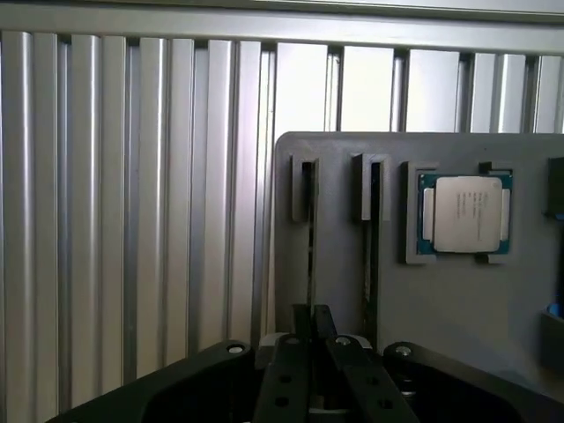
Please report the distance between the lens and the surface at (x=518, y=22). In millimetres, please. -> About 208 millimetres.
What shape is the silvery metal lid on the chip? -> Roughly square with rounded corners
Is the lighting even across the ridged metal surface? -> No, some of the ridges are washed out by bright glare while others look much darker.
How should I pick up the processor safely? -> Hold it gently by its edges and avoid touching the contacts on its underside.
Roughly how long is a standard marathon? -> A standard marathon is about 42 kilometres, or just over 26 miles.
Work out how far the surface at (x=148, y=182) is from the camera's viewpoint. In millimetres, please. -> About 207 millimetres.
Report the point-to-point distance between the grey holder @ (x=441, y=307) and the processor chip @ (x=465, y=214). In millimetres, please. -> About 58 millimetres.
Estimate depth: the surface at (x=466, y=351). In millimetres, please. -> About 206 millimetres.
